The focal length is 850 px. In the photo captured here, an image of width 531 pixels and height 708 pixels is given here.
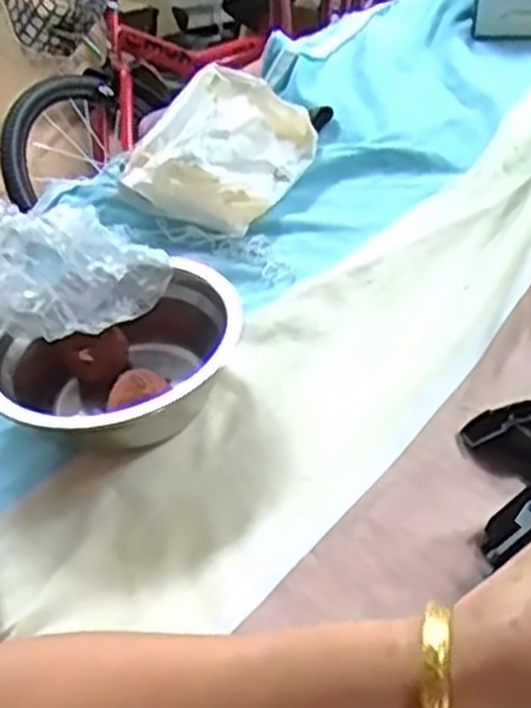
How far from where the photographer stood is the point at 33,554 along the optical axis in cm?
40.8

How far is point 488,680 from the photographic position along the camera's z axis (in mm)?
228

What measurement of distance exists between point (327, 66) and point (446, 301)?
381 mm

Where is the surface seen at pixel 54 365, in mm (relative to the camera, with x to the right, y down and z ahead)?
(-121, 7, 494)

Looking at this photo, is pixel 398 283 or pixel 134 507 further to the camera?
pixel 398 283

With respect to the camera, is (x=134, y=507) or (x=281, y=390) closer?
(x=134, y=507)

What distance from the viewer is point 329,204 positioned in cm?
61.9

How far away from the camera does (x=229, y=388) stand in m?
0.464

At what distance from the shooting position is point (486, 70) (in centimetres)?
76.0

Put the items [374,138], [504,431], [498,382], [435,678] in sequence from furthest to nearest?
[374,138] → [498,382] → [504,431] → [435,678]

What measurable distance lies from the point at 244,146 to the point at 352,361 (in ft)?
0.761

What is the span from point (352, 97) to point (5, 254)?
377mm

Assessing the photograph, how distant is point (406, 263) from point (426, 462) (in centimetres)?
17.9

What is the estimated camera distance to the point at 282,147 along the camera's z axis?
64.7 cm

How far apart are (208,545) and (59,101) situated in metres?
1.861

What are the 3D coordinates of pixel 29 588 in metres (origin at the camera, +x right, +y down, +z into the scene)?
(-0.108, 0.108, 0.390)

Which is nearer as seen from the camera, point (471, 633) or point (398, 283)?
point (471, 633)

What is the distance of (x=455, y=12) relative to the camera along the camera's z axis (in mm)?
846

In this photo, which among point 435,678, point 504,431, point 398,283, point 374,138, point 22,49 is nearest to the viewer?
point 435,678

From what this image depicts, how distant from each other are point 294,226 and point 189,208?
0.240ft

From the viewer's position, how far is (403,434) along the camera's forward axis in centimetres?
42.0

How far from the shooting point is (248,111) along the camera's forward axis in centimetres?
65.0

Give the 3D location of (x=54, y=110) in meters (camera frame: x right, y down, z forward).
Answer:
(-0.489, -0.565, 2.036)
